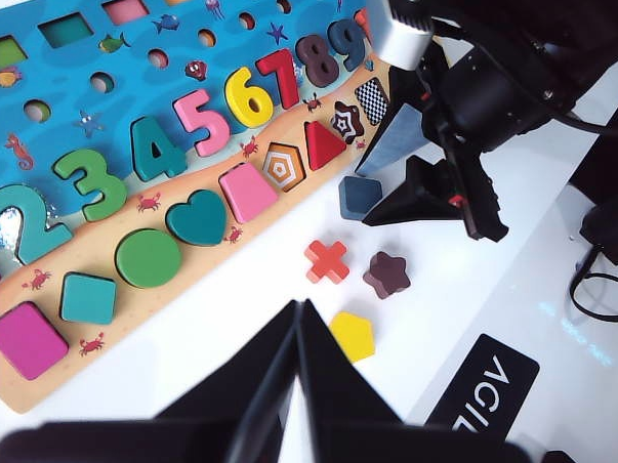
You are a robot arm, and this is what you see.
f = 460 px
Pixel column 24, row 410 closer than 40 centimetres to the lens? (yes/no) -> Yes.
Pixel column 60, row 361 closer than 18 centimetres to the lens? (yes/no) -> No.
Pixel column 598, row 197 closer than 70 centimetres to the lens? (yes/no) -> Yes.
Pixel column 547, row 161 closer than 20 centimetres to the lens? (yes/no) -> No.
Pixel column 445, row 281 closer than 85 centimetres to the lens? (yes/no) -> Yes.
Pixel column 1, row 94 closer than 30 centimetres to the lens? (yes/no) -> Yes.
